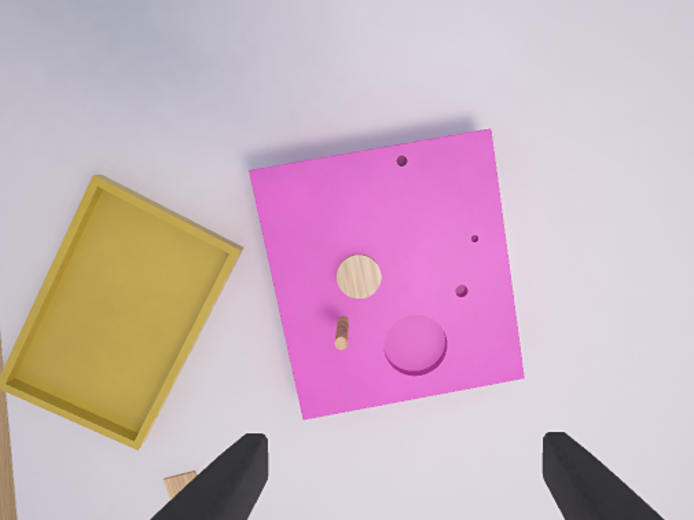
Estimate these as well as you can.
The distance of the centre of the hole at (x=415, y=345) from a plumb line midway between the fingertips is 0.079 metres.
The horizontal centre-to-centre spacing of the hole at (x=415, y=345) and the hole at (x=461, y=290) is 0.056 metres.
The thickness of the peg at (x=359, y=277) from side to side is 0.033 metres.
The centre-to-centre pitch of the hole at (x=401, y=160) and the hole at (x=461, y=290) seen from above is 0.108 metres.
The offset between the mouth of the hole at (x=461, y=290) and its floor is 0.011 metres.
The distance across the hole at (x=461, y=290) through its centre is 0.010 metres.
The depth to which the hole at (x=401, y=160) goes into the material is 0.014 metres.
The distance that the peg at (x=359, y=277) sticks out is 0.007 metres.
